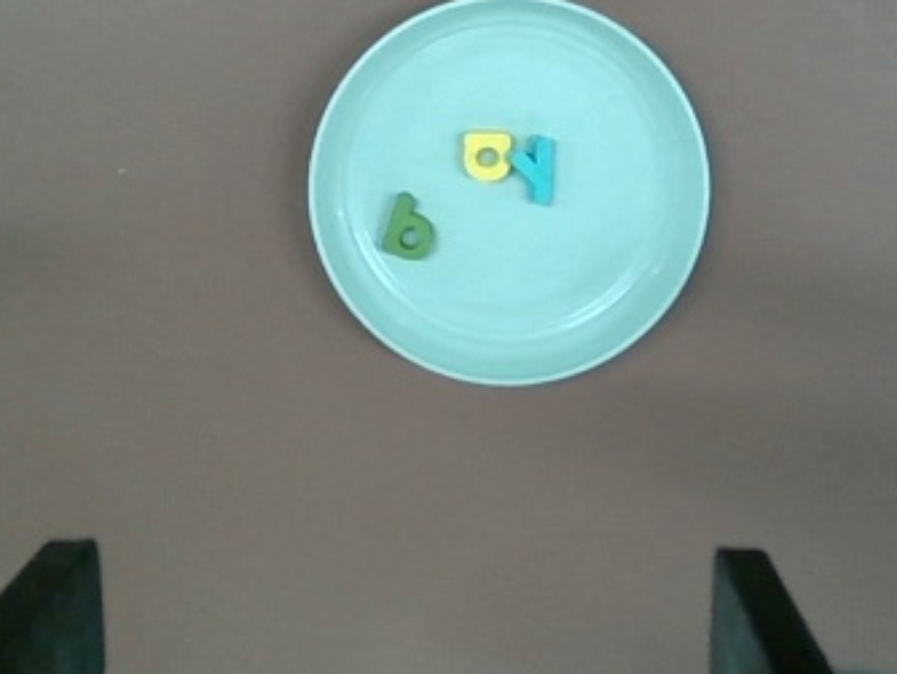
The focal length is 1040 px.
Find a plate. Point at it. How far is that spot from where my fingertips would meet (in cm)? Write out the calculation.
Where the fingertips would meet: pixel (416, 570), depth ~ 16.4 cm
Plate: pixel (498, 256), depth ~ 54.1 cm
Ahead = object depth - fingertip depth = 54.1 - 16.4 = 37.7 cm
Right of the fingertips ~ 1.8 cm
Down from the fingertips ~ -2.6 cm
Total distance = sqrt(ahead**2 + right**2 + down**2) = sqrt(37.7**2 + 1.8**2 + (-2.6)**2) = 37.8 cm
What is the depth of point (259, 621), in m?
0.591
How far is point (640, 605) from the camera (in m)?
0.584
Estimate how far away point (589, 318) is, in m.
0.542
